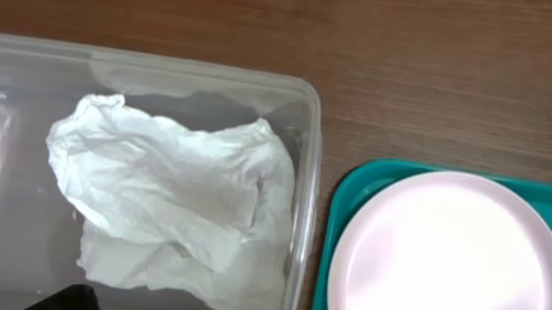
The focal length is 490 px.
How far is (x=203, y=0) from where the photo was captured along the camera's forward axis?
447 mm

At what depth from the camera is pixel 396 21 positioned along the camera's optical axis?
42.6 centimetres

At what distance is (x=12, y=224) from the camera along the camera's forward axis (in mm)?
424

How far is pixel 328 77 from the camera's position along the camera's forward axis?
0.424 meters

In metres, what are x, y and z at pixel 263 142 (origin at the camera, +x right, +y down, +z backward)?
(-0.008, -0.010, -0.390)

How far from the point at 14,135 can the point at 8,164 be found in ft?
0.079

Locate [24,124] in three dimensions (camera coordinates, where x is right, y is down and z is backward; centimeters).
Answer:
(-20.6, -2.6, -43.5)

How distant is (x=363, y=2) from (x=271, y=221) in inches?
8.28

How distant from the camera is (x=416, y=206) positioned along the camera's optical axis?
38.9cm

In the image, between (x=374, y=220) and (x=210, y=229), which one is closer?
(x=210, y=229)

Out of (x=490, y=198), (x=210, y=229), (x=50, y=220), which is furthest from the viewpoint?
(x=50, y=220)

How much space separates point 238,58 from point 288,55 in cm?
4.4

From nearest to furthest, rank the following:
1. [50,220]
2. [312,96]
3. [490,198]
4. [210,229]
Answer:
[312,96], [210,229], [490,198], [50,220]

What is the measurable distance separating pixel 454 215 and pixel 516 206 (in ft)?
0.161

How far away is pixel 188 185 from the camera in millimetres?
375

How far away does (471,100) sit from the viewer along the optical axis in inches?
16.07

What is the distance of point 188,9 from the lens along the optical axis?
0.447 m

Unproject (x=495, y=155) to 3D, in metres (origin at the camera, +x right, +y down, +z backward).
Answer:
(0.187, 0.000, -0.399)

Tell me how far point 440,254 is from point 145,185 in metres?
0.233

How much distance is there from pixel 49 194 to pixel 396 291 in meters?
0.292

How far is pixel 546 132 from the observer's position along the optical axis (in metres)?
0.397

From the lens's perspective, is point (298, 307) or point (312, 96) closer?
point (312, 96)

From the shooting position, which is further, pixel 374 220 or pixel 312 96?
pixel 374 220
